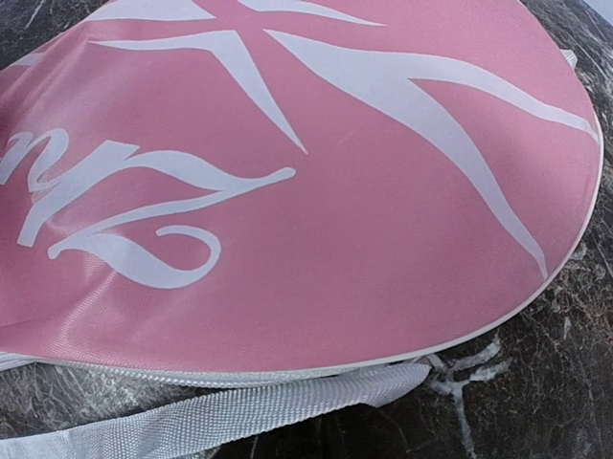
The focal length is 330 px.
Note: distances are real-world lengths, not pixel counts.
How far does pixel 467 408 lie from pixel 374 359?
0.044 metres

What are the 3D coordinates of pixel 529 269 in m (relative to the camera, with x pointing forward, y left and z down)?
(0.106, -0.090, 0.015)

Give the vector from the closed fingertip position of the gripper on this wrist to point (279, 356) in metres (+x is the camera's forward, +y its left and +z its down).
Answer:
(0.000, 0.006, -0.014)

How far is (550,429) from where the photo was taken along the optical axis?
0.089m

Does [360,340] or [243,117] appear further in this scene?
[243,117]

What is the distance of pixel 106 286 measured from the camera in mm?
99

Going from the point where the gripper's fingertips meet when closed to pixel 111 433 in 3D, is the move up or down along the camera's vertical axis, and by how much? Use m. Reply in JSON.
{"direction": "down", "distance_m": 0.021}

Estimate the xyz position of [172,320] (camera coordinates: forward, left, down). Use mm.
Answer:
(97, 40, 29)

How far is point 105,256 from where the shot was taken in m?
0.103

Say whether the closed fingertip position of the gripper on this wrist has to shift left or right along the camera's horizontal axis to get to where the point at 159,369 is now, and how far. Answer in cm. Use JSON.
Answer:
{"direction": "left", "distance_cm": 4.5}

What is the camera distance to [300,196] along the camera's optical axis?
109 mm

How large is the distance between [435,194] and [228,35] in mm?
112

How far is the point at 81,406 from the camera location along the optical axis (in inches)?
3.63

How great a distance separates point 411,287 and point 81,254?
117 millimetres

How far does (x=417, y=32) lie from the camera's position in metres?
0.129

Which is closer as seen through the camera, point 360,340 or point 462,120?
point 360,340

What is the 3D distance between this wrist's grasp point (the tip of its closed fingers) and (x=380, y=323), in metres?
0.034

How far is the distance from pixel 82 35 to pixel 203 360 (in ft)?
0.573

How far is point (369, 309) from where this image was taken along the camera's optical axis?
0.099 metres

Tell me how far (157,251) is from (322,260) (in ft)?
0.181

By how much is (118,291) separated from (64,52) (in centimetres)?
13.6

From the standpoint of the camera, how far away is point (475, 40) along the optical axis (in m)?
0.130

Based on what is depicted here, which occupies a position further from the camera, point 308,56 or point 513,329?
point 308,56

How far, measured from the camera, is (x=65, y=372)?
3.77 inches

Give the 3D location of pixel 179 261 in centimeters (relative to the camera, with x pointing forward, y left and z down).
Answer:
(10.3, 3.9, 1.0)
